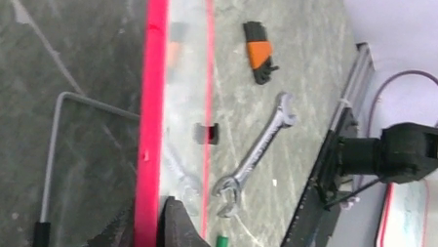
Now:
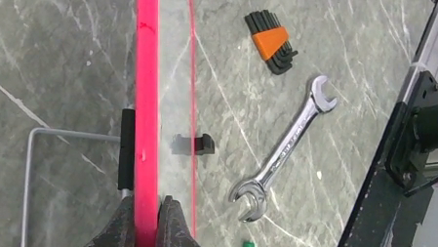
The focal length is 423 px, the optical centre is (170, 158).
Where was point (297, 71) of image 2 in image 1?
[271, 85]
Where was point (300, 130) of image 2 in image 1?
[269, 139]
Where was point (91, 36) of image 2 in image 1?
[126, 4]
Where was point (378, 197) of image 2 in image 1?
[309, 209]
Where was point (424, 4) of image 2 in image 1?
[352, 50]
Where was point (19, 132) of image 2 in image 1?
[52, 88]
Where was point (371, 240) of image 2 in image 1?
[300, 246]
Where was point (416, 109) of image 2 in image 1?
[341, 138]
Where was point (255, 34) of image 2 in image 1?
[249, 42]
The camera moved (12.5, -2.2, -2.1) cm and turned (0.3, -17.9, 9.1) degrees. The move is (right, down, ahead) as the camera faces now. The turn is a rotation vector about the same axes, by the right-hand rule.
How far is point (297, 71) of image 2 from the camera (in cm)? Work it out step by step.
Match in image 1: (271, 85)
Lens distortion: small
With the camera's turn undone = (271, 85) rotated by (-0.3, 17.9, -9.1) degrees = (411, 49)
Parallax in x = 411 − 297 = 114 px
Pixels from centre = 411 − 170 = 241 px
Depth = (focal length × move right − pixels from centre × move ahead) ÷ parallax = (423 × 12.5 − 241 × (-2.1)) ÷ 114 = (5287.5 − (-506.1)) ÷ 114 = 5793.6 ÷ 114 = 50.8 cm
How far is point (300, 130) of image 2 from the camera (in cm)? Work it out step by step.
Match in image 1: (269, 139)
Lens distortion: small
With the camera's turn undone = (269, 139) rotated by (-0.3, 17.9, -9.1) degrees = (419, 110)
Parallax in x = 419 − 300 = 119 px
Pixels from centre = 419 − 170 = 249 px
Depth = (focal length × move right − pixels from centre × move ahead) ÷ parallax = (423 × 12.5 − 249 × (-2.1)) ÷ 119 = (5287.5 − (-522.9)) ÷ 119 = 5810.4 ÷ 119 = 48.8 cm
